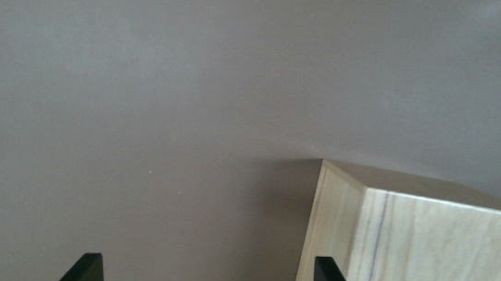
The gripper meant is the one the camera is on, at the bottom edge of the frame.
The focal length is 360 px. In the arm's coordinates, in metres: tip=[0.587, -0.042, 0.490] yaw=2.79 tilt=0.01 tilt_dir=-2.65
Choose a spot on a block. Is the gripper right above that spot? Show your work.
Block: pixel (431, 248)
Spot straight below the gripper: (223, 154)
Error right in the picture ≈ 0.270 m
Error up in the picture ≈ -0.103 m
Picture right, in the arm's axes = (cos(yaw), sin(yaw)) = (cos(2.79), sin(2.79)) = (-0.939, 0.344)
Picture up, in the arm's axes = (-sin(yaw), cos(yaw)) = (-0.344, -0.939)
Move = error right * picture right + error up * picture up = 0.270 * (-0.939, 0.344) + (-0.103) * (-0.344, -0.939) = (-0.218, 0.190) m
New position = tip + move = (0.587, -0.042) + (-0.218, 0.190) = (0.369, 0.148) m
Length of the move = sqrt((-0.218)^2 + 0.190^2) = 0.289 m
Lined up (within 0.02 m)? 0.289 >= 0.02, so no
